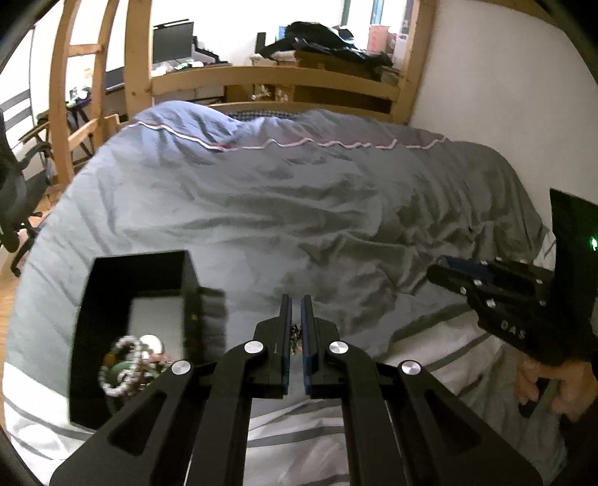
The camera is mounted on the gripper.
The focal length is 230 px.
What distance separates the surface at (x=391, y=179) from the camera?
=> ~422 mm.
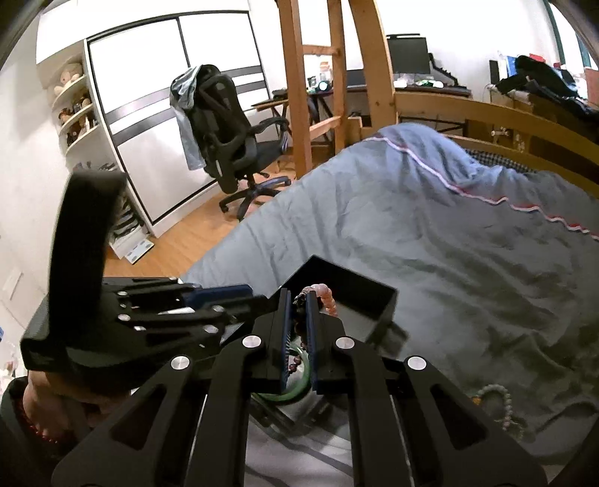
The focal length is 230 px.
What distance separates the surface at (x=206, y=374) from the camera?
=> ~64 mm.
